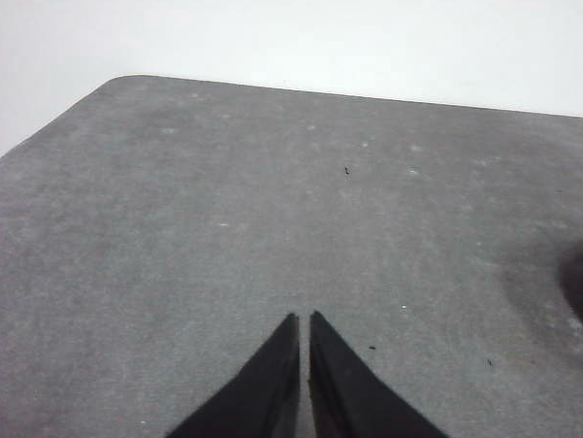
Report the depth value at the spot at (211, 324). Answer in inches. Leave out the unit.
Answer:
11.0
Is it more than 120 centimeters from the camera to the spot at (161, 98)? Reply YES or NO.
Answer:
NO
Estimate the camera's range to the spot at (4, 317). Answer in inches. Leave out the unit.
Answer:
10.8
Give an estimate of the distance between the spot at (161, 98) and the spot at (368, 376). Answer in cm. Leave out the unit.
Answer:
61.1
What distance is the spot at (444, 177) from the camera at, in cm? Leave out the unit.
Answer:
48.7
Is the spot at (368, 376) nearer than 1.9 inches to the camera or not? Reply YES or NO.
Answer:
NO
